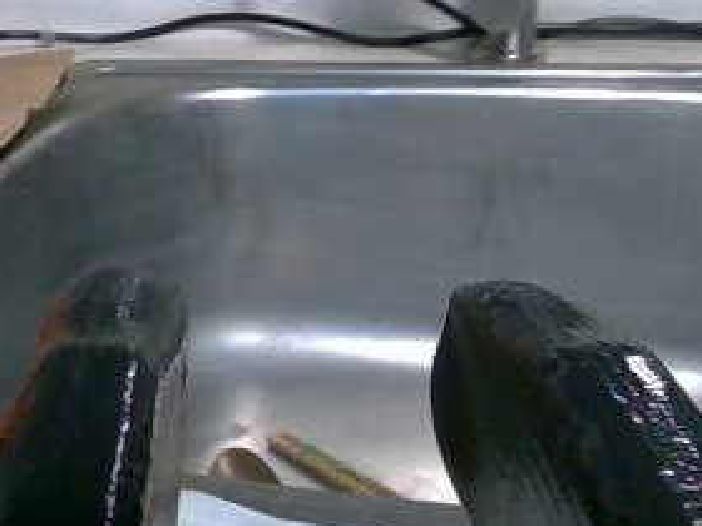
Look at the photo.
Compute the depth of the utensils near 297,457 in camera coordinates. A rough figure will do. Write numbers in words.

Five hundred nineteen millimetres

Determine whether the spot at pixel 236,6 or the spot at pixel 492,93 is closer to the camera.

The spot at pixel 492,93

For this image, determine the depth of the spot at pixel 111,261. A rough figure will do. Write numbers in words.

Five hundred thirty-one millimetres

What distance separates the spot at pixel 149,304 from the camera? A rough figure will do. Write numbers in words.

Ninety-two millimetres

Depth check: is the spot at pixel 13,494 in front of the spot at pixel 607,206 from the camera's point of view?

Yes

